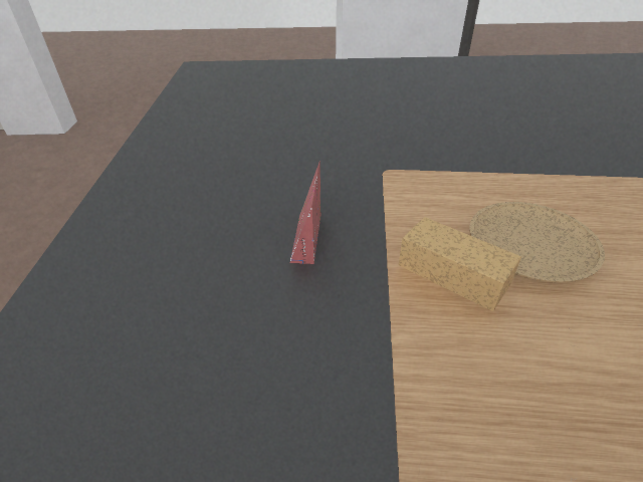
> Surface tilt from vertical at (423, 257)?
about 0 degrees
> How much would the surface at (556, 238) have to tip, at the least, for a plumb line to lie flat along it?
about 90 degrees
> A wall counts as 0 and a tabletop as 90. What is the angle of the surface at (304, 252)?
about 0 degrees
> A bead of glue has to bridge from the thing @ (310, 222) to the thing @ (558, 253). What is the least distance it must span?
about 167 millimeters
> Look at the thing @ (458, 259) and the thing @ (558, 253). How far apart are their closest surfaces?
about 8 millimeters
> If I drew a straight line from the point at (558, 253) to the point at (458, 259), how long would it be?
about 137 millimeters
